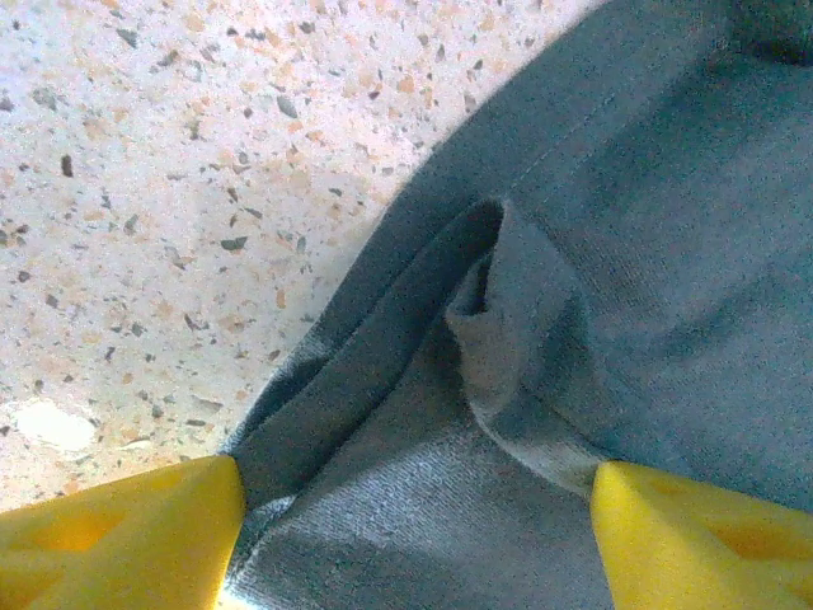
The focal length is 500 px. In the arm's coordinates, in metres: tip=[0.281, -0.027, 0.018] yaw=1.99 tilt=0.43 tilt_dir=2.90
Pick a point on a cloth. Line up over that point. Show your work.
Cloth: at (579, 292)
Where the gripper would land: (405, 471)
Gap right in the picture ≈ 0.037 m
Gap up in the picture ≈ 0.035 m
Picture right, in the arm's axes = (cos(yaw), sin(yaw)) = (cos(1.99), sin(1.99)) = (-0.407, 0.913)
Picture up, in the arm's axes = (-sin(yaw), cos(yaw)) = (-0.913, -0.407)
Move = gap right * picture right + gap up * picture up = 0.037 * (-0.407, 0.913) + 0.035 * (-0.913, -0.407) = (-0.047, 0.020) m
Goal = tip + move = (0.281, -0.027) + (-0.047, 0.020) = (0.234, -0.007) m
Distance to move = sqrt((-0.047)^2 + 0.020^2) = 0.051 m
Lined up already (within 0.02 m)? 0.051 >= 0.02, so no
